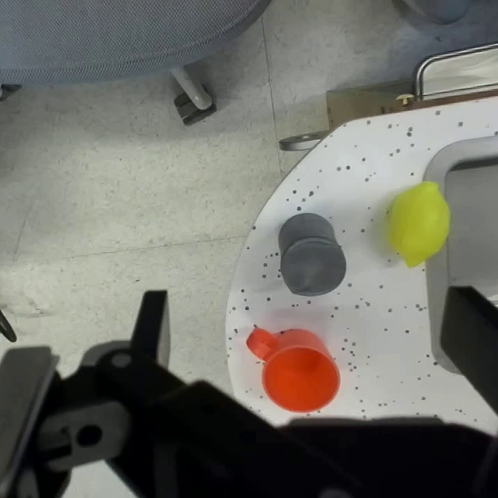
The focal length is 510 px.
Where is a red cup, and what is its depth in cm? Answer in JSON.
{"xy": [301, 372], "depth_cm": 39.5}
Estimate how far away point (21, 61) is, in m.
0.446
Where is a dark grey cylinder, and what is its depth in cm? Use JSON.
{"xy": [313, 258], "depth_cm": 33.1}
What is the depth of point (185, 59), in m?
0.459
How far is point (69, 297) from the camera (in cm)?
107.5
